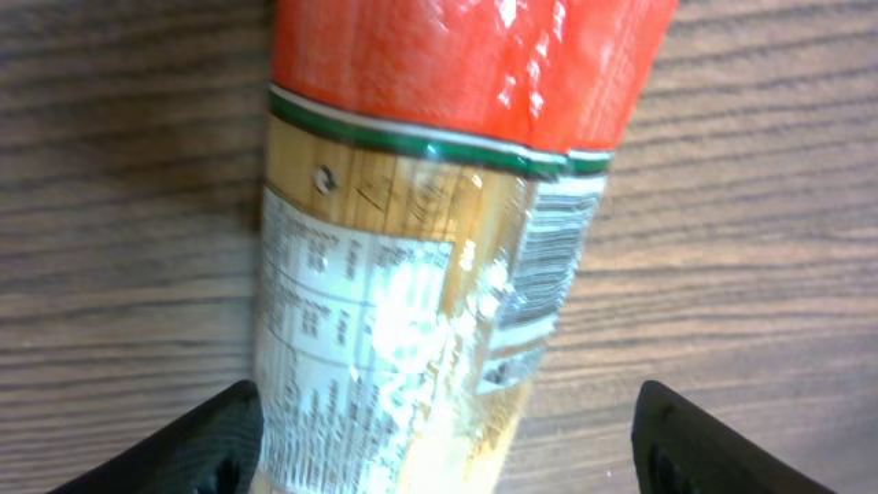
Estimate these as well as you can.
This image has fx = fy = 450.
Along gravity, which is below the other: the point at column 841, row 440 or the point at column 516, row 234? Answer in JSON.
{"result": "point at column 841, row 440"}

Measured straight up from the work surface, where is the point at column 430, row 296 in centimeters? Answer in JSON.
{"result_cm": 4.0}

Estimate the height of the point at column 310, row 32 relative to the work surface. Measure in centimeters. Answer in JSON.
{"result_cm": 3.3}

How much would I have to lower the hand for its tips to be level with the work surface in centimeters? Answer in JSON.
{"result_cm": 4.7}

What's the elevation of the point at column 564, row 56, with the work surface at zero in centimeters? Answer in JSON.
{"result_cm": 3.8}

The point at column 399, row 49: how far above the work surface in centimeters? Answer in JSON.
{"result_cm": 3.9}

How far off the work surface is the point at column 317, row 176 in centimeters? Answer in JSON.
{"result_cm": 3.5}

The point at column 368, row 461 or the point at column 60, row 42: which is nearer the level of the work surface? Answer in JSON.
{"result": "point at column 60, row 42"}

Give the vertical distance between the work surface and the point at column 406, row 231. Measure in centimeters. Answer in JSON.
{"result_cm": 3.9}

